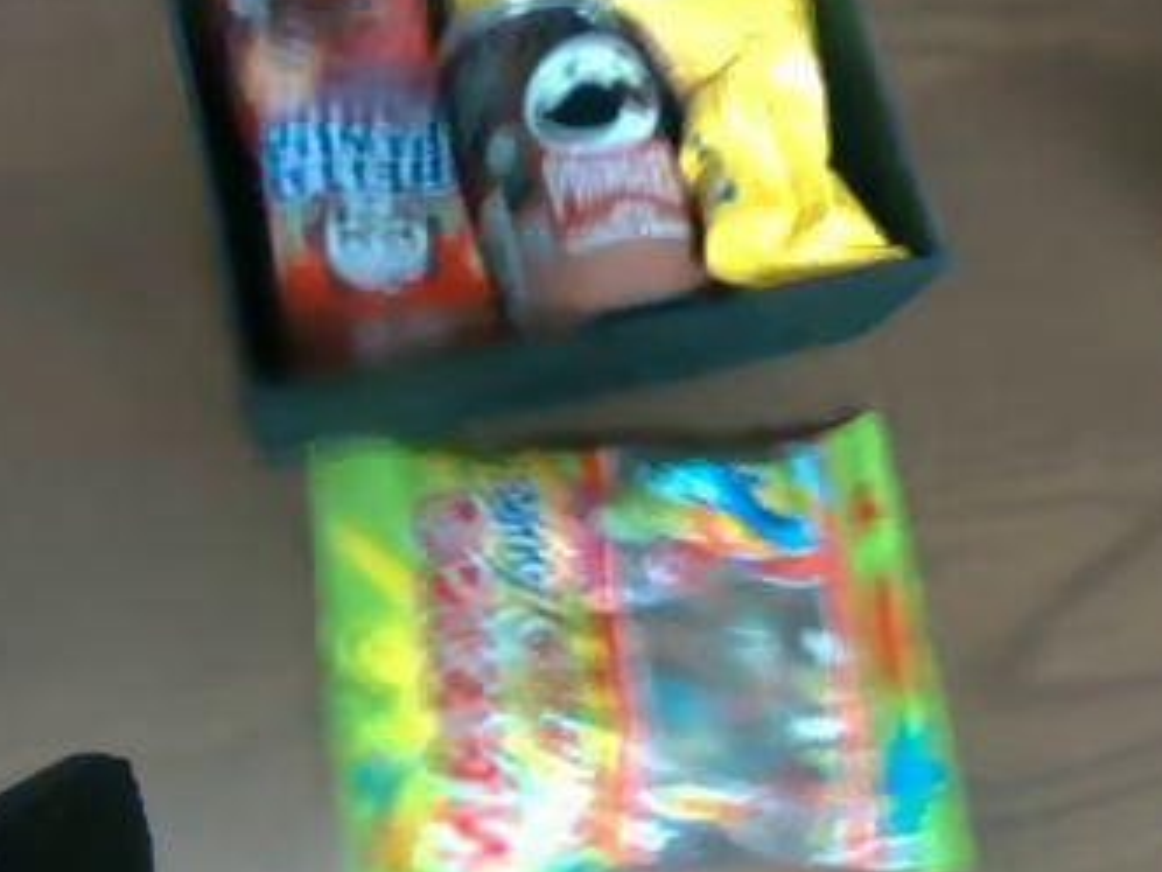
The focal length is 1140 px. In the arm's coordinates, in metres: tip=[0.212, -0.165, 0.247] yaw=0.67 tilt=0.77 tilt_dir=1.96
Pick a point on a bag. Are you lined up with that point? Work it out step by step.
Bag: pixel (635, 677)
Where the gripper would land, going straight down: (439, 763)
Offset right in the picture ≈ 0.052 m
Offset up in the picture ≈ 0.024 m
Picture right, in the arm's axes = (cos(yaw), sin(yaw)) = (cos(0.67), sin(0.67)) = (0.784, 0.621)
Picture up, in the arm's axes = (-sin(yaw), cos(yaw)) = (-0.621, 0.784)
Move = offset right × picture right + offset up × picture up = 0.052 × (0.784, 0.621) + 0.024 × (-0.621, 0.784) = (0.026, 0.051) m
New position = tip + move = (0.212, -0.165) + (0.026, 0.051) = (0.238, -0.114) m
Length of the move = √(0.026² + 0.051²) = 0.057 m
Lined up (within 0.02 m)? 0.057 ≥ 0.02, so no
